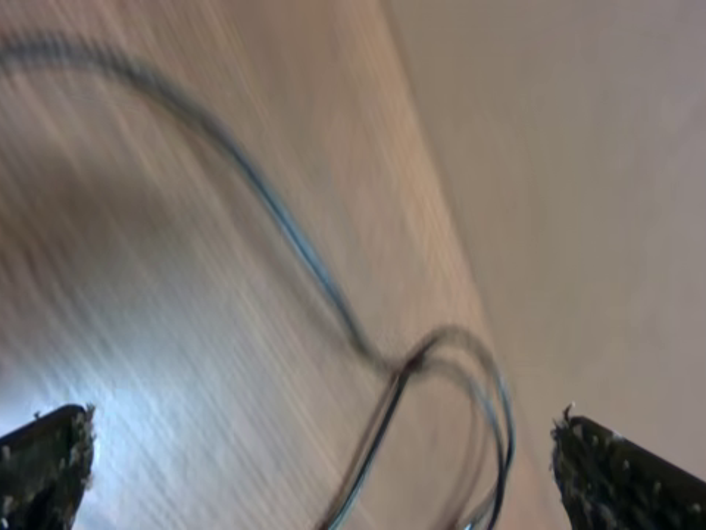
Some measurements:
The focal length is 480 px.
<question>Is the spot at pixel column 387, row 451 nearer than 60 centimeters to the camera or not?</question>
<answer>Yep.</answer>
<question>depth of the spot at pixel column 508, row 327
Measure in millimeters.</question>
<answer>I'd say 365 millimeters.</answer>
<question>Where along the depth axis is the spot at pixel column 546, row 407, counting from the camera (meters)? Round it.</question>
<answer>That's 0.39 meters.</answer>
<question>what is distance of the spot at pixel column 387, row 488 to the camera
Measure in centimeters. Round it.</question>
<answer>Roughly 28 centimeters.</answer>
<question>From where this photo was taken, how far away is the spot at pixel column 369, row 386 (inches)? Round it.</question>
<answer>I'd say 11 inches.</answer>
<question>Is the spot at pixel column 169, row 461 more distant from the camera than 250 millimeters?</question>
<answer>Nope.</answer>
